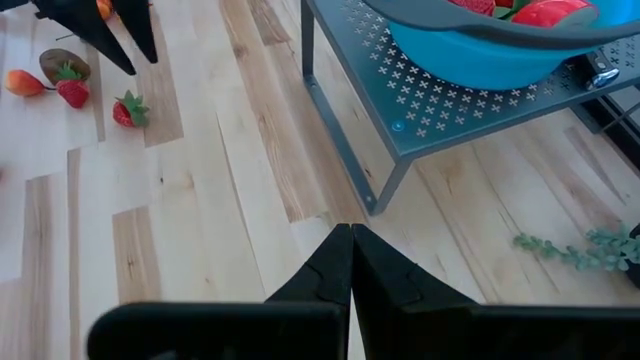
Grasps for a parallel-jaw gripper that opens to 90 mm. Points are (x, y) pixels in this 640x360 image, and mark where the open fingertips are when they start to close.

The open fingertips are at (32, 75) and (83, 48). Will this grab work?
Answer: No

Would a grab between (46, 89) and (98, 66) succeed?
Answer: Yes

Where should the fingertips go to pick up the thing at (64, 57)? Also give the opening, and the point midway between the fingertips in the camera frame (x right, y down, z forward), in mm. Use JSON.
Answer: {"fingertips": [[49, 94], [100, 65]], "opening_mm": 70, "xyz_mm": [-318, -131, 416]}

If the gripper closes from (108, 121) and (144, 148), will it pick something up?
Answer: No

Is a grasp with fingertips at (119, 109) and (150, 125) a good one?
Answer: Yes

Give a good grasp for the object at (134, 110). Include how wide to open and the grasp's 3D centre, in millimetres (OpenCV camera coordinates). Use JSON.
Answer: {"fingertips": [[129, 142], [142, 88]], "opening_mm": 82, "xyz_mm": [-225, -81, 393]}

